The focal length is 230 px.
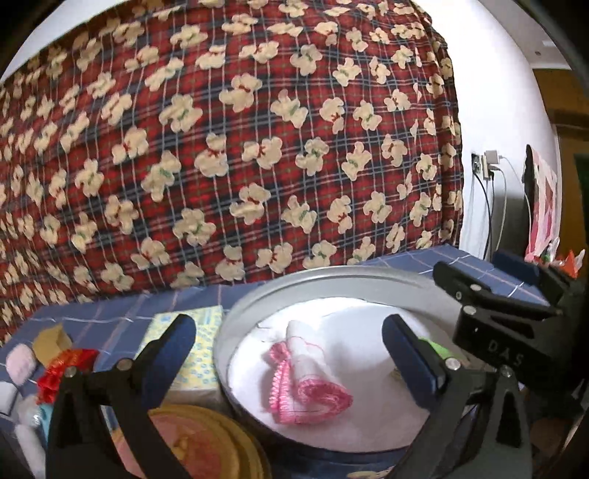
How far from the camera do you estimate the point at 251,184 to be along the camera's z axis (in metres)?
0.385

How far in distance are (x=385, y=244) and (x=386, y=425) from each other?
43.8 cm

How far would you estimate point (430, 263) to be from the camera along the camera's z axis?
1.489 feet

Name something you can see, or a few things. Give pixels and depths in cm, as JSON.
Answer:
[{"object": "metal basin", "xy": [257, 290], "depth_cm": 27.7}, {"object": "rolled pink-edged cloth", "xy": [307, 375], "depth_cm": 15.0}]

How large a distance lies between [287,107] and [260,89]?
0.062 m

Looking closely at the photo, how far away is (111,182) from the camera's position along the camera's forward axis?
0.295 metres

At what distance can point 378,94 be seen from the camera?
15.66 inches

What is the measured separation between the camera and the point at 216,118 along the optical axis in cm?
32.2

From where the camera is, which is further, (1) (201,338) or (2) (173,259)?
(2) (173,259)

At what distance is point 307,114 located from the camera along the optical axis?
0.371 m

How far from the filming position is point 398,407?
0.486 ft

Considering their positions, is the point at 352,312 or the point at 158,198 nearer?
the point at 352,312

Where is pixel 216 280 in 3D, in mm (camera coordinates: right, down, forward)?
(-143, 56, 432)

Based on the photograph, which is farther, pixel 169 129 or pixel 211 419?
pixel 169 129

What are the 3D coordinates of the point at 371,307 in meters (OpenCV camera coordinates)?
(0.123, 0.081, 0.310)

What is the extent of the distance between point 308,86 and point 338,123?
0.324 ft

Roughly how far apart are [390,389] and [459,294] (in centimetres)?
12.2

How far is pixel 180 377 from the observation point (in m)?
0.146
